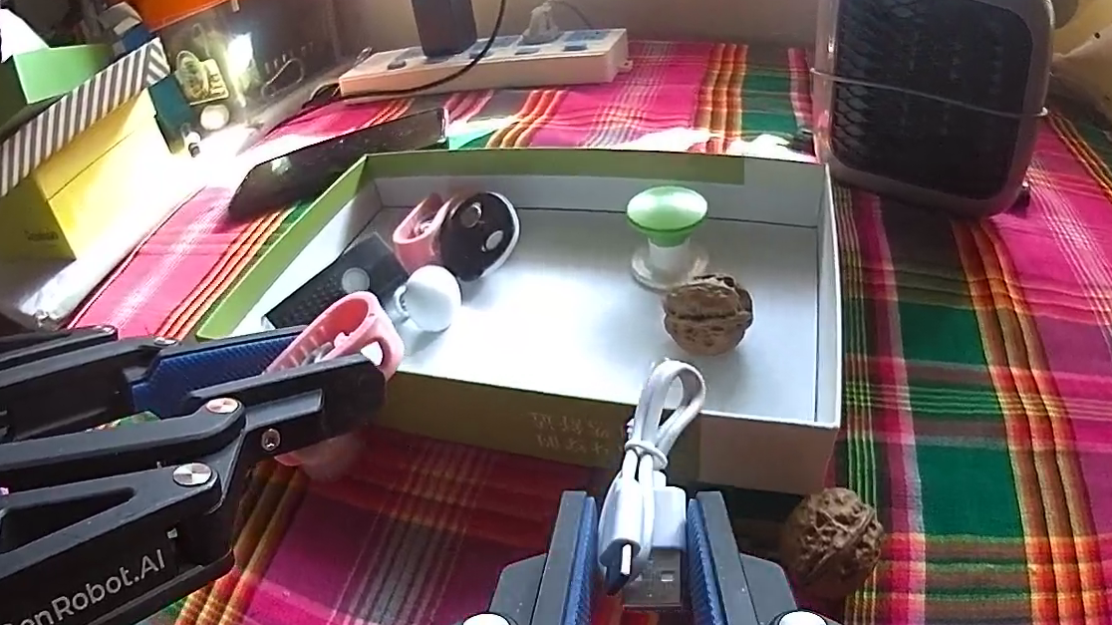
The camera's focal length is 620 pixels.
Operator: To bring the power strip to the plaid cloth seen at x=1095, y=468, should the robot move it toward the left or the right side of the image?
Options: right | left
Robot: right
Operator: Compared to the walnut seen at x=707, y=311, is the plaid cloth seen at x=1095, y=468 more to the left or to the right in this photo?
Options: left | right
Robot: right
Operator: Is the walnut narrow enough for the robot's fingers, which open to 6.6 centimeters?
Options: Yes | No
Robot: Yes
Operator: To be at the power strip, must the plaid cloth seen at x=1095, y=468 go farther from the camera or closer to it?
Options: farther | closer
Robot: farther
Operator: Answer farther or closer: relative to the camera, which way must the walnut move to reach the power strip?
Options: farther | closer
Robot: farther
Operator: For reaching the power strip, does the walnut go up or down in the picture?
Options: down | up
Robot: up
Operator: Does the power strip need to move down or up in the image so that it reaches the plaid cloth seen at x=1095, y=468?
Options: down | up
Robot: down
